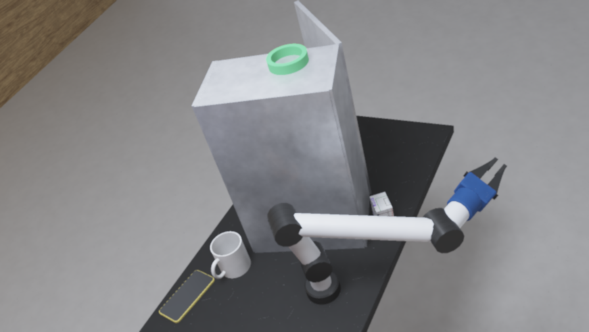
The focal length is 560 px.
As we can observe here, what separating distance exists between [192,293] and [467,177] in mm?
792

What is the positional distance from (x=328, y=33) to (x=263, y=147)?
333mm

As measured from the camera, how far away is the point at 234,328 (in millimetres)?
1424

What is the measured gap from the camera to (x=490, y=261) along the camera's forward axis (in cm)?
249.9

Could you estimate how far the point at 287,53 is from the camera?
1.353m

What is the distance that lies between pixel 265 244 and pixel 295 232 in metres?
0.347

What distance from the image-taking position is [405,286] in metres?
2.504

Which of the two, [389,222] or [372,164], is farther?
[372,164]

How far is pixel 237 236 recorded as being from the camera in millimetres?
1547

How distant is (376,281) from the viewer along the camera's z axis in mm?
1430

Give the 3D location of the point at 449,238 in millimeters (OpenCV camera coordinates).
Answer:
(333, 156, 1197)

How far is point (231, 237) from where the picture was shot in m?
1.568

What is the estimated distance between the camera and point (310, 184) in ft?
4.566

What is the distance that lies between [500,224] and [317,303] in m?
1.537

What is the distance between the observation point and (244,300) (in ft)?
4.870

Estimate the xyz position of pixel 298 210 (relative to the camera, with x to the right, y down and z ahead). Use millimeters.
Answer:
(11, 116, 1461)

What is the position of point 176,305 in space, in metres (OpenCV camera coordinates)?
(-0.320, 0.377, 1.514)

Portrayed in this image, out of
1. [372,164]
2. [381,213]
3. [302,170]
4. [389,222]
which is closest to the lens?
[389,222]

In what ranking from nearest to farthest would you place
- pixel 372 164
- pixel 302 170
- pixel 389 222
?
pixel 389 222 < pixel 302 170 < pixel 372 164

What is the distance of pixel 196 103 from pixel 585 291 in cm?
185.2

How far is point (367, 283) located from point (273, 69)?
1.941 feet

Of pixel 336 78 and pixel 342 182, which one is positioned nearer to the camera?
pixel 336 78

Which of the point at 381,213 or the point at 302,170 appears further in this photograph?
the point at 381,213
